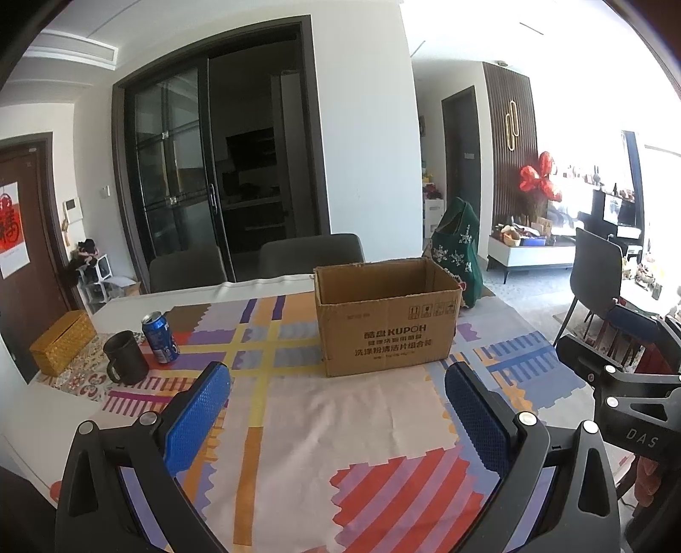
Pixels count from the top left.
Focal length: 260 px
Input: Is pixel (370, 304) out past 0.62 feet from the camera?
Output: yep
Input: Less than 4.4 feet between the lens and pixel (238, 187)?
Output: nope
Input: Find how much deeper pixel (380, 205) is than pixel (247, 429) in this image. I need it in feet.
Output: about 4.0 feet
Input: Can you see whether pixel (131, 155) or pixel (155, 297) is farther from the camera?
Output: pixel (131, 155)
